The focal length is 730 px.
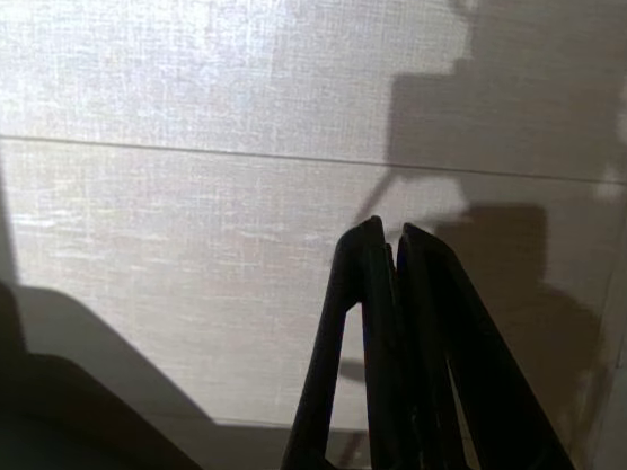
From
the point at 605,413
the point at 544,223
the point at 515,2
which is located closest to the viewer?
the point at 515,2

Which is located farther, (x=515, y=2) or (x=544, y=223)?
(x=544, y=223)

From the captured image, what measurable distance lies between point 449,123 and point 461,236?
2.90 inches

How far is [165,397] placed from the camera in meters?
0.524

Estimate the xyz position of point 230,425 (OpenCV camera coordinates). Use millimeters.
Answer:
(-60, 139, 528)

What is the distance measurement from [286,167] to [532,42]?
0.541ft

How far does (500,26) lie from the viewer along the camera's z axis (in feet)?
1.405

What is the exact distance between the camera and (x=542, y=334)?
490 mm

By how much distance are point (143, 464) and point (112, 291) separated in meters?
0.143

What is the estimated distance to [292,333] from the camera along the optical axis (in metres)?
0.502

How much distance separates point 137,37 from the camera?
441 mm

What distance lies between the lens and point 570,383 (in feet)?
1.646

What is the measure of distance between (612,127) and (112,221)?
12.65 inches

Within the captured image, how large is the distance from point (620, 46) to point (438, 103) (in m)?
0.111

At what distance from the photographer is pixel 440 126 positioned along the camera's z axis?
0.449m

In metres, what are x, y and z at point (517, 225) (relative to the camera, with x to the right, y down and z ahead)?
(0.131, -0.006, 0.467)

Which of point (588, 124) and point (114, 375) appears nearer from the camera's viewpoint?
point (588, 124)

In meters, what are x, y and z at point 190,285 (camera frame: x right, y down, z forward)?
(-0.082, 0.034, 0.493)

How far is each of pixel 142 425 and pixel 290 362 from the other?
0.399ft

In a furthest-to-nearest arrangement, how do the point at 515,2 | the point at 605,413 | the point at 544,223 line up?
the point at 605,413
the point at 544,223
the point at 515,2

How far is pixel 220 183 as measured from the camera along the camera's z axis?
1.535 ft

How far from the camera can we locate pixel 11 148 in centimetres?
46.7

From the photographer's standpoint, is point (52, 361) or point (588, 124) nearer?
point (588, 124)
